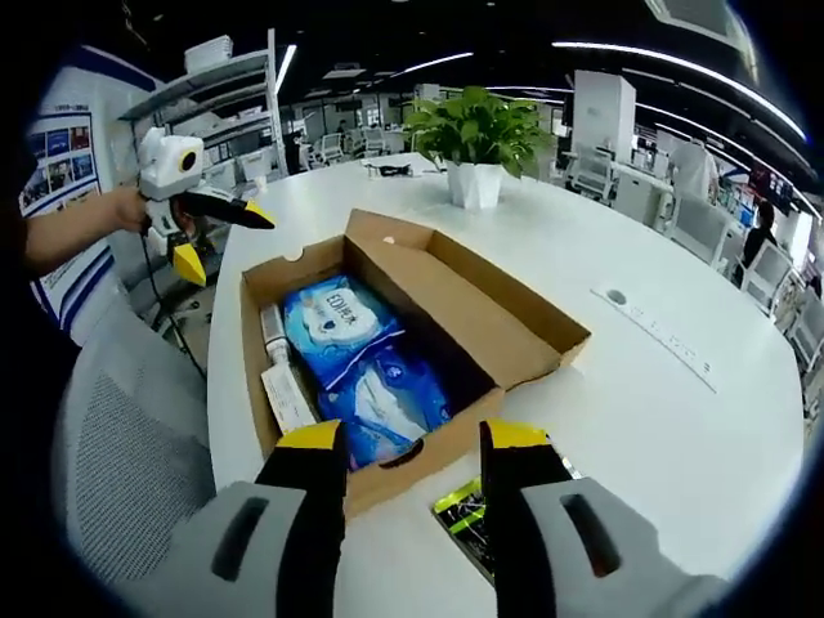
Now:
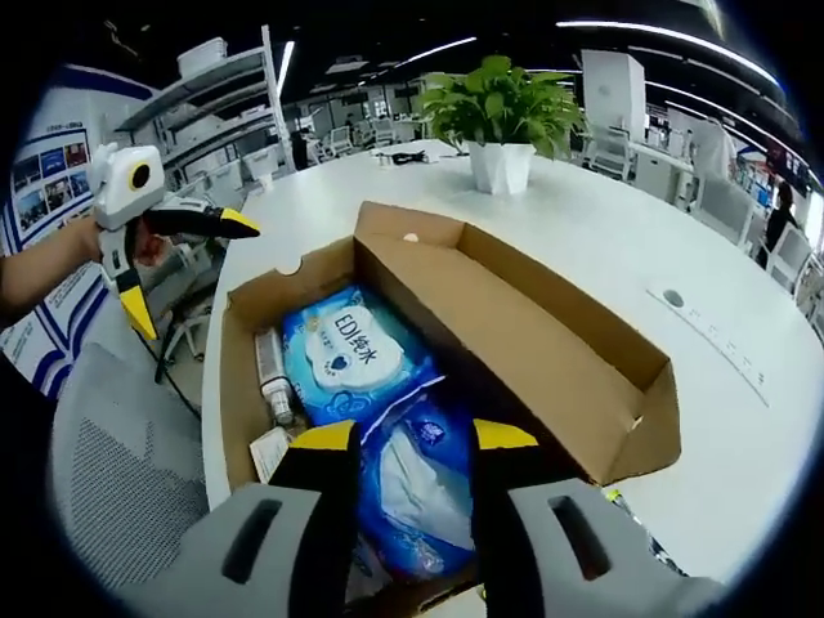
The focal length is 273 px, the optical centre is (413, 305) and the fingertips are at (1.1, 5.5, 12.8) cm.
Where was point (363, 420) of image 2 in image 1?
[345, 362]
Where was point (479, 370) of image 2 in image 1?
[434, 330]
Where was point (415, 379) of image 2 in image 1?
[384, 332]
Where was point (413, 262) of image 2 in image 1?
[391, 257]
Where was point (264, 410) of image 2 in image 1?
[268, 360]
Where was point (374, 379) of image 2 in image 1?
[355, 334]
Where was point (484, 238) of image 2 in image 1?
[449, 243]
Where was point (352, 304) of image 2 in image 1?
[340, 287]
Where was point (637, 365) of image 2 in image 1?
[561, 337]
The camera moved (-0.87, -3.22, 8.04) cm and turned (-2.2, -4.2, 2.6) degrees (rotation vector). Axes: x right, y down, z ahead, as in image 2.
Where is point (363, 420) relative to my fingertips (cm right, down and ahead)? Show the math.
Same point in image 1: (345, 362)
Lens distortion: too large to triangulate
Depth by eye: about 16.8 cm
Right of the camera: about -3.3 cm
Down from the camera: about 7.7 cm
From the fingertips = (right, down, depth) - fingertips = (-3.3, 7.7, 16.8) - (1.1, 5.5, 12.8) = (-4.4, 2.2, 4.0) cm
Between the fingers? no
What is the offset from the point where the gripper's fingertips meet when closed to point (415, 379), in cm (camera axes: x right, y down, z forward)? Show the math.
Same point in image 1: (384, 332)
Lens distortion: small
Without the rotation = (384, 332) rotated by (2.2, 4.2, -2.6) degrees = (405, 322)
Shift in y = 322 - 379 = -57 px
Pixels from centre = 322 - 305 = 17 px
Depth = (focal length * move down - pixels from centre * move ahead) / shift = (273 * (-3.22) - 17 * 8.04) / (-57) = (-879.06 - 136.68) / (-57) = -1015.74 / (-57) = 17.8 cm
Right of the camera: about 0.1 cm
Down from the camera: about 5.0 cm
From the fingertips = (right, down, depth) - fingertips = (0.1, 5.0, 17.8) - (1.1, 5.5, 12.8) = (-1.0, -0.5, 5.0) cm
Between the fingers? no
